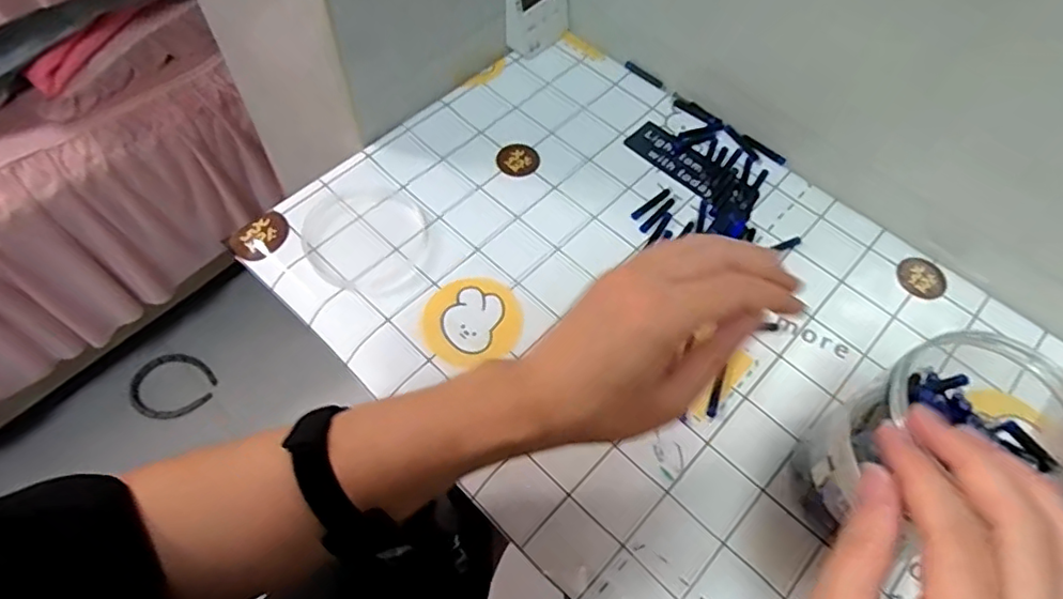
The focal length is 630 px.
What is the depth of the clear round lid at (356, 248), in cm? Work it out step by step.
Opposite edges: (301, 239), (428, 239)
True size ≈ 10.7 cm
Size in the image = 428 - 301 = 127 px
Distance = focal length × true size / size in the image = 630 × 10.7 / 127 = 53.1 cm
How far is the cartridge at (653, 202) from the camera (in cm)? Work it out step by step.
Opposite edges: (631, 218), (670, 189)
True size ≈ 4.3 cm
Size in the image = √((670 - 631)² + (218 - 189)²) = 49 px
Distance = focal length × true size / size in the image = 630 × 4.3 / 49 = 55.3 cm
